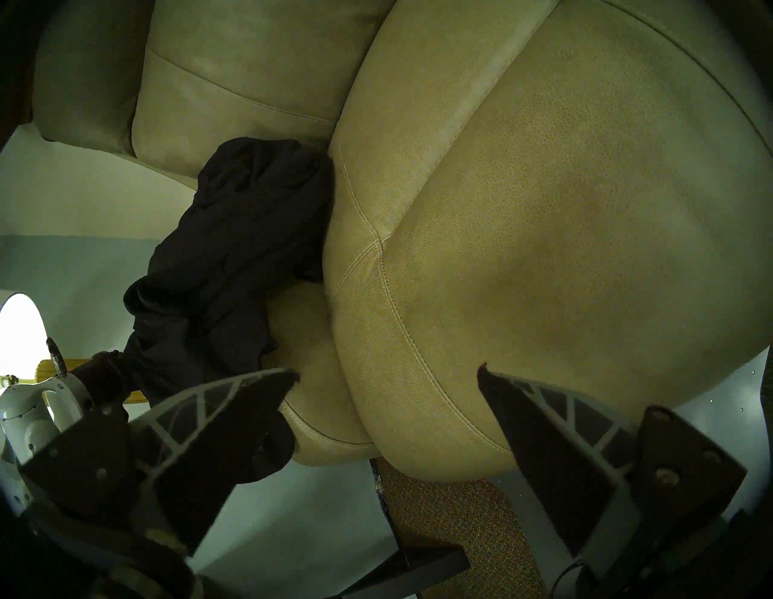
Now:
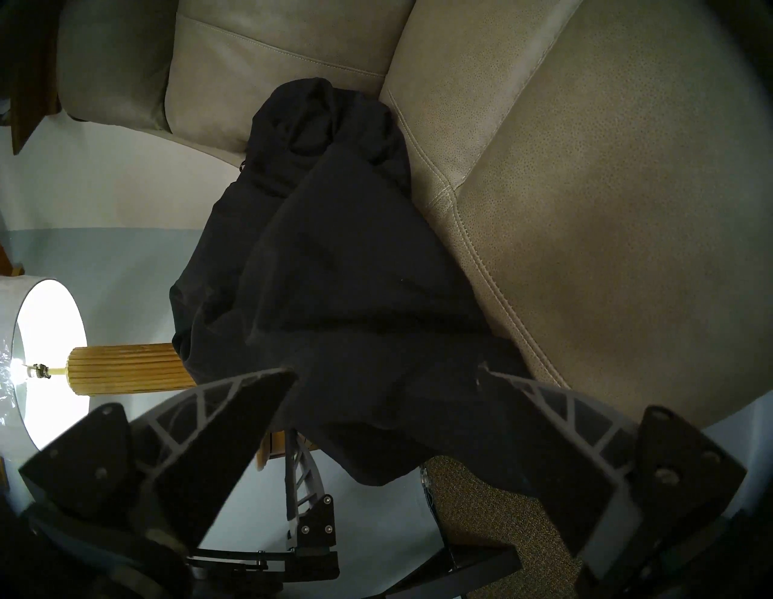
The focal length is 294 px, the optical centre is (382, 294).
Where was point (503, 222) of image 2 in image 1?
[410, 280]
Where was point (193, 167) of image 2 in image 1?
[154, 179]
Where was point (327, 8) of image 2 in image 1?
[283, 61]
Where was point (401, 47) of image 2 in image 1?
[349, 101]
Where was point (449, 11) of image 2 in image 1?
[386, 82]
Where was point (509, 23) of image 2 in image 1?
[428, 109]
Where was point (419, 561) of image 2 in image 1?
[375, 563]
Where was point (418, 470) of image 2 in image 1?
[373, 477]
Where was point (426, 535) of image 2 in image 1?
[380, 538]
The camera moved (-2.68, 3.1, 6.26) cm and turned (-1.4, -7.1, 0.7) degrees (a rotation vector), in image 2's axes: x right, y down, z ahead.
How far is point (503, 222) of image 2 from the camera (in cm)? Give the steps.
Match in image 1: (410, 280)
Lens distortion: small
Without the rotation = (410, 280) rotated by (1.4, 7.1, -0.7) degrees = (447, 272)
Disparity in x = 447 - 503 = -56 px
Pixels from centre = 447 - 382 = 65 px
Depth = (focal length × move right - pixels from centre × move ahead) / disparity = (294 × (-2.68) - 65 × 6.26) / (-56) = (-787.92 - 406.9) / (-56) = -1194.82 / (-56) = 21.3 cm
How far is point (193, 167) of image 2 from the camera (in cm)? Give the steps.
Match in image 1: (154, 179)
Lens distortion: too large to triangulate
Estimated depth ≈ 109.0 cm
